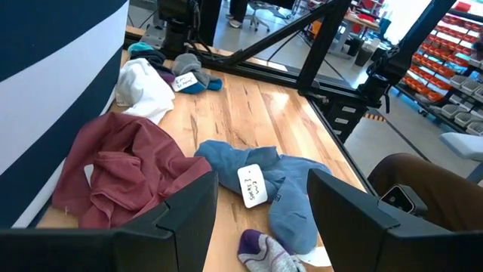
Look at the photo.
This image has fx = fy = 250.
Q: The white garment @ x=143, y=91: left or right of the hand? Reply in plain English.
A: From what I can see, left.
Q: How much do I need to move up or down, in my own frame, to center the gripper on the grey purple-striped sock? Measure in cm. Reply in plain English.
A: Estimate: 13.7cm down.
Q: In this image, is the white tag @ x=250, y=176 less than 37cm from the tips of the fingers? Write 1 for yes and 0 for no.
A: 1
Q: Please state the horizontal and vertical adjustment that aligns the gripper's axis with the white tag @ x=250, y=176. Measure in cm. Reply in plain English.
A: Move 0.1cm left and 10.0cm down.
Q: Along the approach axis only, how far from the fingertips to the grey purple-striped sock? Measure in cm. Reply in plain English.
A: 9.1cm more.
